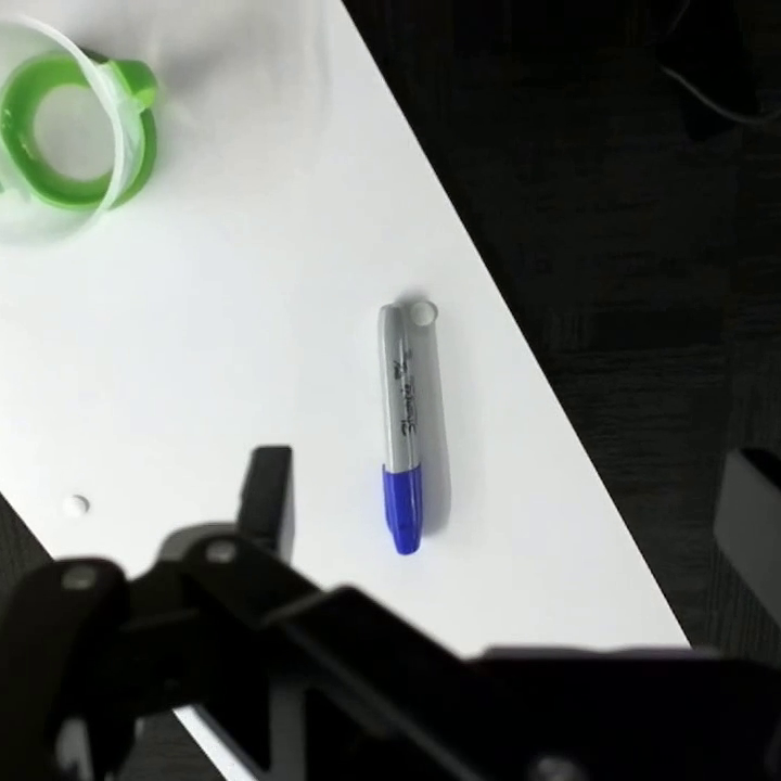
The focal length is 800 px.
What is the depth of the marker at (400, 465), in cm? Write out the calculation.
Actual span ≈ 13.4 cm
Edge pixels: (392, 305), (406, 555)
Apparent span = √((406 - 392)² + (555 - 305)²) = 250 px
Depth = focal length · actual span / apparent span = 800 · 13.4 / 250 = 42.9 cm
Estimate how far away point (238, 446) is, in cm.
43.3
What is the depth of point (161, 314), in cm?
41.2
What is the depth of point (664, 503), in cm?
107.1
